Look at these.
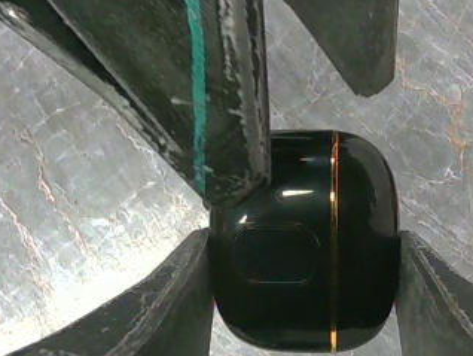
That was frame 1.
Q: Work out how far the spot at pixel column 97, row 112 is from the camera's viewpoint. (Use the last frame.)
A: The estimated depth of the spot at pixel column 97, row 112 from the camera is 37.5 centimetres.
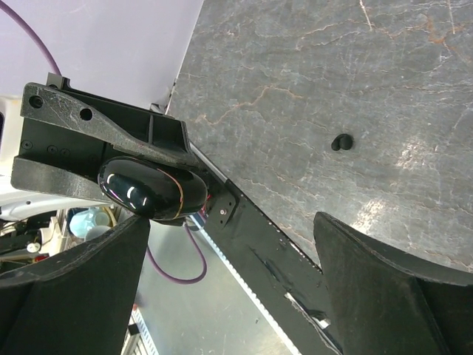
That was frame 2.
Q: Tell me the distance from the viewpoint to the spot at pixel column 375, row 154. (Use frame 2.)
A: The spot at pixel column 375, row 154 appears at a camera distance of 34.3 centimetres.
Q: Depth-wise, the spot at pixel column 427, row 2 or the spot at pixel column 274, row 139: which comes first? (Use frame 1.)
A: Checking the spot at pixel column 427, row 2 against the spot at pixel column 274, row 139, the one with less depth is the spot at pixel column 274, row 139.
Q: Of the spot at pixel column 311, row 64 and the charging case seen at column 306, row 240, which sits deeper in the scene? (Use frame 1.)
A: Depth comparison of the spot at pixel column 311, row 64 and the charging case seen at column 306, row 240: the farther is the spot at pixel column 311, row 64.
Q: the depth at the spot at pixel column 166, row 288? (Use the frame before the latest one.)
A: Relative to the camera, the spot at pixel column 166, row 288 sits at a depth of 10.8 centimetres.
